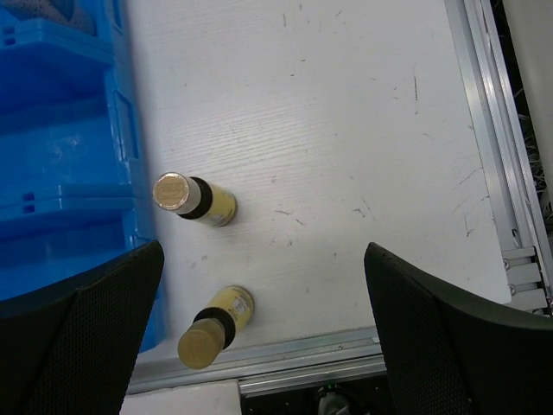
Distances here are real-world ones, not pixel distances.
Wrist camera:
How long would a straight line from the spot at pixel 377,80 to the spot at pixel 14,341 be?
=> About 0.405 meters
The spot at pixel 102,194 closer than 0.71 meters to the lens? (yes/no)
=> Yes
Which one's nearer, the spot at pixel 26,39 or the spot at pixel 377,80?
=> The spot at pixel 26,39
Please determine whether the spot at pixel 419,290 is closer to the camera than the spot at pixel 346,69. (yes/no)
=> Yes
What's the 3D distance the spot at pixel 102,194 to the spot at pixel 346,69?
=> About 0.297 meters
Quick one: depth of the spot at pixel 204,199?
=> About 0.273 meters
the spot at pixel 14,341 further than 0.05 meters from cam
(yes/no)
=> Yes
